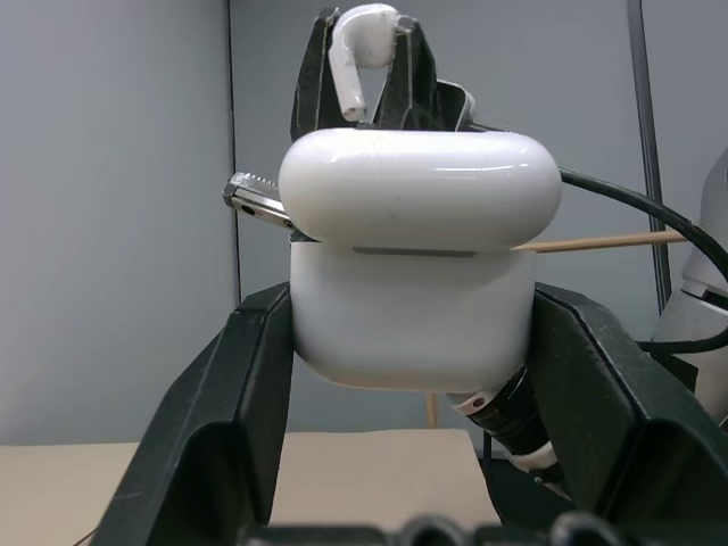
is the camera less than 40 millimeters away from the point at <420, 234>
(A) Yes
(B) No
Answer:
B
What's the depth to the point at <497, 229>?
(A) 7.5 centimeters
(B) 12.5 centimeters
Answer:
A
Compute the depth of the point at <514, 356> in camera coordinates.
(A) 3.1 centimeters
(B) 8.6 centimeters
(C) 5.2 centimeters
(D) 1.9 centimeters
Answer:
B
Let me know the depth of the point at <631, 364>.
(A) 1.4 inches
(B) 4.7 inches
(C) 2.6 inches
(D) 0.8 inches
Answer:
C
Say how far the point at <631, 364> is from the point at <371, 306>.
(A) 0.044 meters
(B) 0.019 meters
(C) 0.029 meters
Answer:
A
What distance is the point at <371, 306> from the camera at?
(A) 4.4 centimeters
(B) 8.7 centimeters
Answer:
B
